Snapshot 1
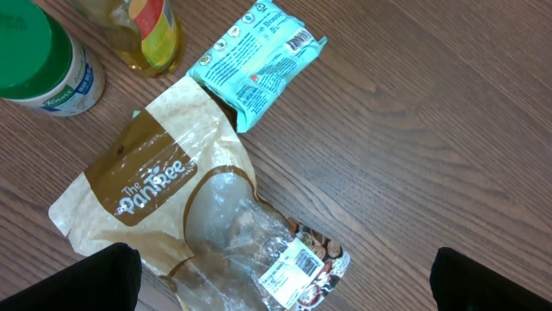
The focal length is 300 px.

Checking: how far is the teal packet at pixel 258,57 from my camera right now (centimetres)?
27.4 cm
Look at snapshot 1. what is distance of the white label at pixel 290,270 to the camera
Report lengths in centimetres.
25.3 cm
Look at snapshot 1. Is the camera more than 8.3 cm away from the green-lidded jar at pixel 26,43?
yes
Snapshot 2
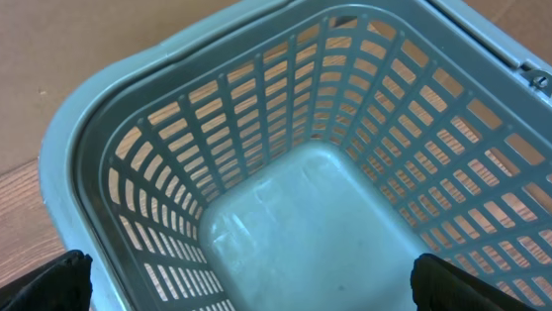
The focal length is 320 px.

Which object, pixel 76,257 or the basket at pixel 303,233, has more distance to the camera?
the basket at pixel 303,233
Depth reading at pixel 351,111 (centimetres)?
36.1 cm
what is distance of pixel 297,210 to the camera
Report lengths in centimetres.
41.9 cm
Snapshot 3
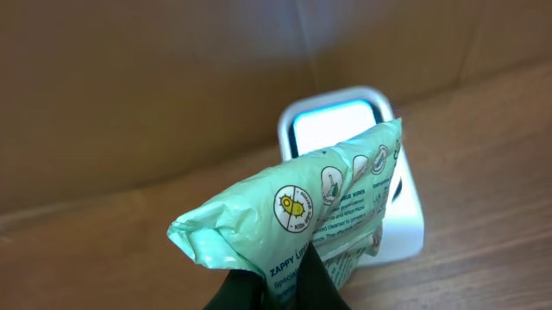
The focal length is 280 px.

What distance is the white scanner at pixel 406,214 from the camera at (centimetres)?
19.5 cm
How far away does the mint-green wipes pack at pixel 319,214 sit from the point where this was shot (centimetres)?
8.6 cm
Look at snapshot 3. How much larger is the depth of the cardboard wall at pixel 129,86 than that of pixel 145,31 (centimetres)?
4.1 cm
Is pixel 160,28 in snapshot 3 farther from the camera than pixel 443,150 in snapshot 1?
no
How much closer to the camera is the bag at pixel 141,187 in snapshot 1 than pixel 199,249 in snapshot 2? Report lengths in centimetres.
14.1 cm
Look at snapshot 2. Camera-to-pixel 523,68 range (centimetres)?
19.3 cm
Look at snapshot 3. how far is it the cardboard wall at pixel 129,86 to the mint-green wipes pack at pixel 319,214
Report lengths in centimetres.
22.7 cm
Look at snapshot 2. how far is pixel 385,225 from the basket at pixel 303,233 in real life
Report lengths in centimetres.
10.4 cm
